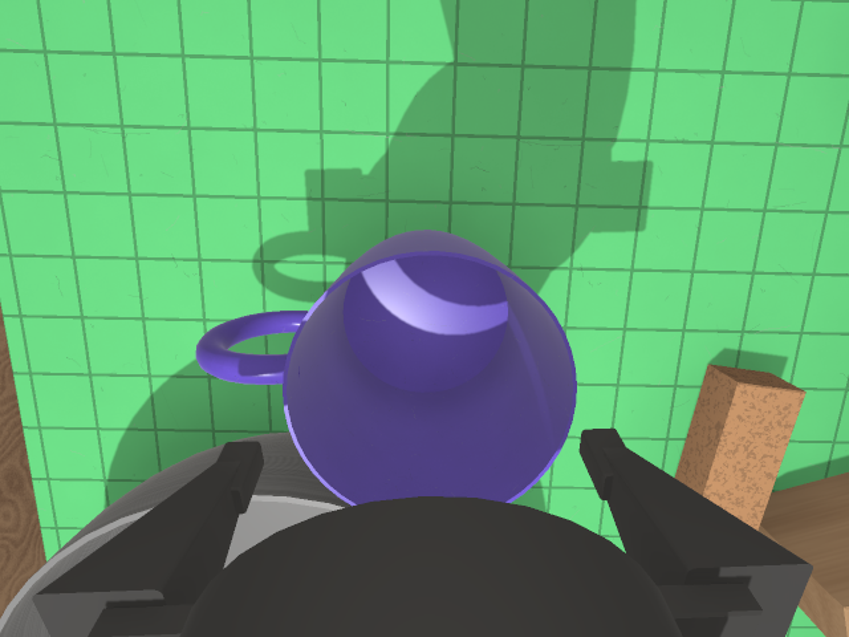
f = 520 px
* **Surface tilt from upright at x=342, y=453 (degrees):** 0
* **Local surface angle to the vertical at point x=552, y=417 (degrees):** 0
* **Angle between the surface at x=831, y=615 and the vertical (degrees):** 0
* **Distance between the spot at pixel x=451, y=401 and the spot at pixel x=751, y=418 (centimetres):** 14
